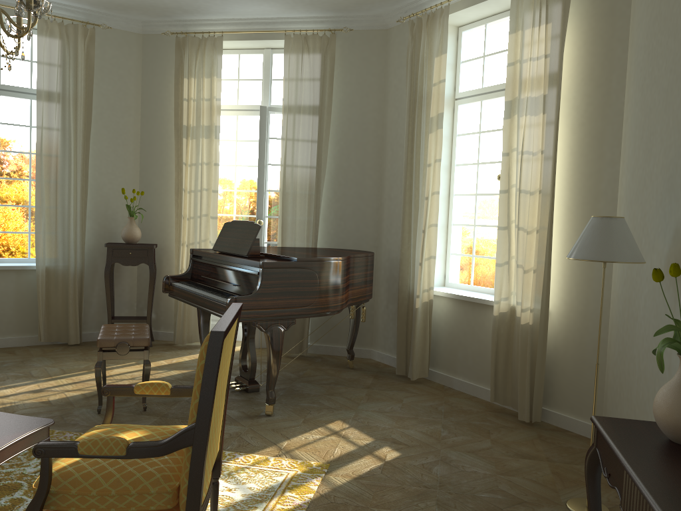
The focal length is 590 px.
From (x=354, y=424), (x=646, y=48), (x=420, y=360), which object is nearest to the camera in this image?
(x=646, y=48)

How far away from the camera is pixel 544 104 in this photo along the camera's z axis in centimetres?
433

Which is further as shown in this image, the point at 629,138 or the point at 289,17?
the point at 289,17

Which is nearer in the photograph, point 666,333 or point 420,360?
point 666,333

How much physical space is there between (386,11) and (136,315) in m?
4.36

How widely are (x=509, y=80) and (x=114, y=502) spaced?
400cm

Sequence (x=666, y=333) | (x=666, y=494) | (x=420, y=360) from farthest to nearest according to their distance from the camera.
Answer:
(x=420, y=360), (x=666, y=333), (x=666, y=494)

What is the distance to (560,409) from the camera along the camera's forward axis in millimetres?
4430

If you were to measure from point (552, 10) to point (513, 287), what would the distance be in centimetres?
208

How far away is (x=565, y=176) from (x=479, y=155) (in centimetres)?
124

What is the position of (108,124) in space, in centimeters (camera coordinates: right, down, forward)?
(-259, -147, 658)

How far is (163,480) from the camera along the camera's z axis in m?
2.06

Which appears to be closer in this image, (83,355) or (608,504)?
(608,504)

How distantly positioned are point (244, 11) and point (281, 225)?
2.26 meters

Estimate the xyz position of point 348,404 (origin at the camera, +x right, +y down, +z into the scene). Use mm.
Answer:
(61, 1198, 4733)

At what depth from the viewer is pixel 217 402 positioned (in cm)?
224

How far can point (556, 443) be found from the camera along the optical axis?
408 centimetres

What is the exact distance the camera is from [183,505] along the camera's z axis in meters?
2.03

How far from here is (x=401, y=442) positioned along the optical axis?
3.98 meters

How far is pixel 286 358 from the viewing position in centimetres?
619

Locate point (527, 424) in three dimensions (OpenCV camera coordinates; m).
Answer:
(1.40, 1.27, 4.44)

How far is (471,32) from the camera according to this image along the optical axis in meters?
5.62

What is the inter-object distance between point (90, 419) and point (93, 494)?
2.37 meters
